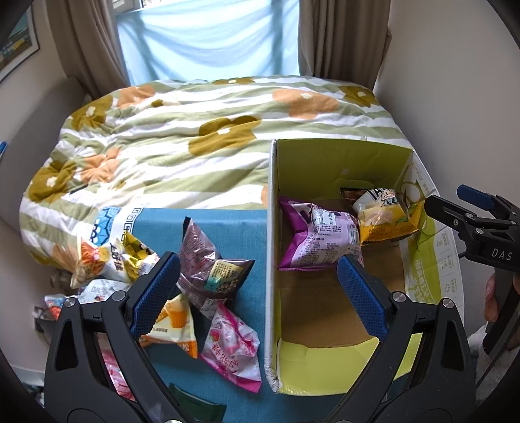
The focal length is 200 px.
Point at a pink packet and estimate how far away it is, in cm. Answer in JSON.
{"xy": [325, 235], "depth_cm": 22.4}
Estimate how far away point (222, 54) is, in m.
1.09
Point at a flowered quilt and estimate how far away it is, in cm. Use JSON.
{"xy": [174, 144], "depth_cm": 75.4}
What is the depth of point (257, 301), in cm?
27.8
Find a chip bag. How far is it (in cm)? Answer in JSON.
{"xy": [174, 323], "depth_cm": 21.1}
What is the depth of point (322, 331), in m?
0.24
